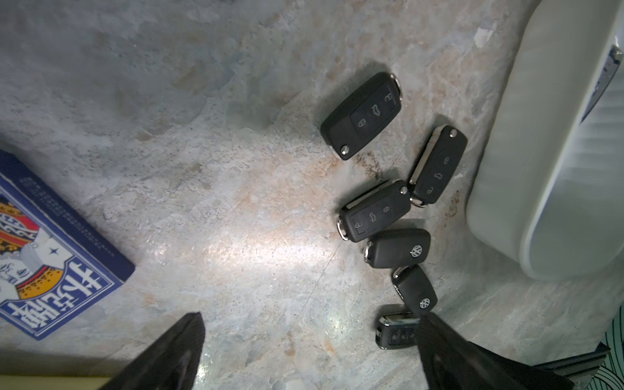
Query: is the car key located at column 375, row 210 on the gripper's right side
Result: yep
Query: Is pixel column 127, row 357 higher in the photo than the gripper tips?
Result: nope
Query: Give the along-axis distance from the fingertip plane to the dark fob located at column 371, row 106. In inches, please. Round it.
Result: 4 inches
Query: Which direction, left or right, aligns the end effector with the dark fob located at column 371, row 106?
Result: right
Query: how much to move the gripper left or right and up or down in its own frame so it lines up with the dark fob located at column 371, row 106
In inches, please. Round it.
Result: right: 2 inches, up: 3 inches
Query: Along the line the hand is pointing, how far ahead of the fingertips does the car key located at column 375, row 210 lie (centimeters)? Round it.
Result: 10 centimeters
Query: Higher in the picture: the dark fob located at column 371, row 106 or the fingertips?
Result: the dark fob located at column 371, row 106
